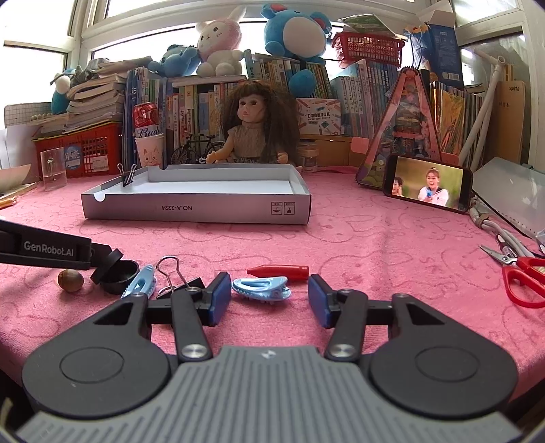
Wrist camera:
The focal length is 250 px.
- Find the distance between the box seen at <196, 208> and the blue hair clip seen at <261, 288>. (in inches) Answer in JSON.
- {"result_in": 6.0}
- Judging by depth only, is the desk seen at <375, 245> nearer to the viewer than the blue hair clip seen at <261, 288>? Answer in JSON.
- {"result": false}
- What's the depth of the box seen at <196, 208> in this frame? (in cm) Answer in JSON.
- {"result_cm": 27.9}
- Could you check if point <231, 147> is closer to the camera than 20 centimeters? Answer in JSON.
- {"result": false}
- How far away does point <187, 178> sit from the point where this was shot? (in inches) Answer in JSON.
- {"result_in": 19.3}
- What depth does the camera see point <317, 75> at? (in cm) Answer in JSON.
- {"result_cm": 61.9}
